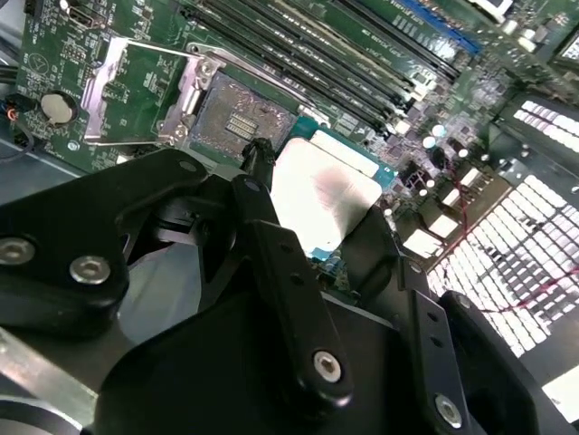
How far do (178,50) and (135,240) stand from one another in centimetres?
16.8

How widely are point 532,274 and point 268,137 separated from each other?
174mm

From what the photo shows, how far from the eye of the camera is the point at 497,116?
23.5 centimetres

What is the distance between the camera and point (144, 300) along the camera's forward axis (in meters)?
0.21

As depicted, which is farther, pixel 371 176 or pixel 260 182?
pixel 371 176

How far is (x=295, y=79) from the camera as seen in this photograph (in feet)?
0.74

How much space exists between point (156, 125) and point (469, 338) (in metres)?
0.22

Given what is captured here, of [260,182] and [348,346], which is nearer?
[348,346]

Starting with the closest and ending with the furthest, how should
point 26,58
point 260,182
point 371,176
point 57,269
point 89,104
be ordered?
point 57,269 → point 260,182 → point 371,176 → point 89,104 → point 26,58

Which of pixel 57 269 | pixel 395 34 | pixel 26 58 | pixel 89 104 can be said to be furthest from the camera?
pixel 26 58

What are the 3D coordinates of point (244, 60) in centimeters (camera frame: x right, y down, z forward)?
(-2.7, -9.6, 22.2)

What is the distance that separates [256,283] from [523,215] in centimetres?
19.1

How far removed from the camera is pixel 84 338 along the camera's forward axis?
60 millimetres

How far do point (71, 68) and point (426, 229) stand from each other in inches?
10.29

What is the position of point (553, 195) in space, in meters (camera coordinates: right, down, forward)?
(0.144, -0.011, 0.193)

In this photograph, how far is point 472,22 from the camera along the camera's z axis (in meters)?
0.16

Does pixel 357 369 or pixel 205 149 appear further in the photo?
pixel 205 149

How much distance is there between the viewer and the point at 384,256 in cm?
12.6

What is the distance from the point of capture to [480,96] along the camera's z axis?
0.23 metres

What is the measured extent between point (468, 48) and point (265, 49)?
0.12m

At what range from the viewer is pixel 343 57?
8.60 inches

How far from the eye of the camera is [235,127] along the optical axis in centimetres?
24.3

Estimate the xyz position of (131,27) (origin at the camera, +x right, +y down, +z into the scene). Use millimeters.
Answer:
(-95, -113, 215)
